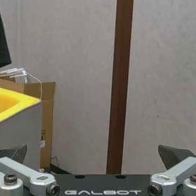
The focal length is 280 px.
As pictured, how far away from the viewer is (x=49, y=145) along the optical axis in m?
2.32

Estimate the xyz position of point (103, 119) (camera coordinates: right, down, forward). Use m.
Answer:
(0.035, 0.151, 1.982)

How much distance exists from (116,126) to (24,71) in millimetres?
1748

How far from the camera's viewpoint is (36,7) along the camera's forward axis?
7.680 ft

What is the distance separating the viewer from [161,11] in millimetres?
1624

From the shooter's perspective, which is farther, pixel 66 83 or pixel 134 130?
pixel 66 83

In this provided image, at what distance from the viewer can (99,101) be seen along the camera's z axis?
6.530 ft

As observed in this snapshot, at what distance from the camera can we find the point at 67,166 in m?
2.28

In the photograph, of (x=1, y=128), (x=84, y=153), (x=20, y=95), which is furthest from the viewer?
(x=84, y=153)

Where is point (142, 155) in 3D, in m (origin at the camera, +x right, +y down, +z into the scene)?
(0.279, 0.361, 1.803)

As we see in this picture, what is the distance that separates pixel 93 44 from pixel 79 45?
132 millimetres

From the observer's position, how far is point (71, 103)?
217.8 centimetres

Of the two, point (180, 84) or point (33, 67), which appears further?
point (33, 67)

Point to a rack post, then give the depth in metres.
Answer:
(125, 42), 0.849 metres

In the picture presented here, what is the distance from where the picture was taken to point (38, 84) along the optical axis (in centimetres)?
217.4

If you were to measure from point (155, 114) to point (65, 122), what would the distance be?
0.81m

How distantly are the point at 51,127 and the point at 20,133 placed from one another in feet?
2.29

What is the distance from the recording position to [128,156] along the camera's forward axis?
1874 mm
